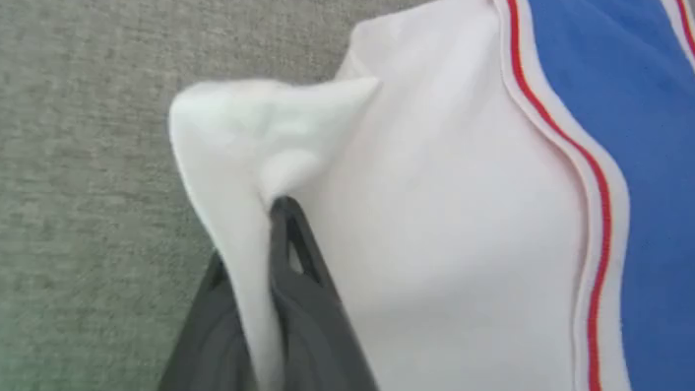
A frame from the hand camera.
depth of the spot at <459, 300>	126 mm.
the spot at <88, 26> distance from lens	102 mm.
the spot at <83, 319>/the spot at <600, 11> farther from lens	The spot at <600, 11>.
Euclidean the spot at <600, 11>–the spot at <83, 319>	188 mm.
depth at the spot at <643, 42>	182 mm.
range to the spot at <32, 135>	91 mm.
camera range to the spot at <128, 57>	104 mm.
